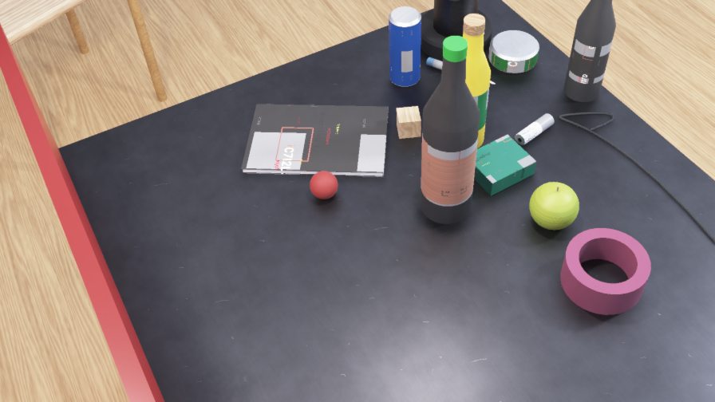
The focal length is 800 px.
The distance between the lens and the cube at <408, 122> is 126.9 centimeters.
Going straight from the box at <502, 165> to the can at <514, 52> covers 26.7 centimeters.
The can at <514, 52> is at a depth of 137.1 centimeters.
The nearer to the camera, of point <590, 299> and the book at <317, 140>, is point <590, 299>.
As for point <444, 31> and point <256, 377>, the farther away is point <444, 31>.
The camera is separated from point <303, 343> by 104.9 centimeters.
From the lens, the box at <502, 165> is about 120.5 centimeters away.
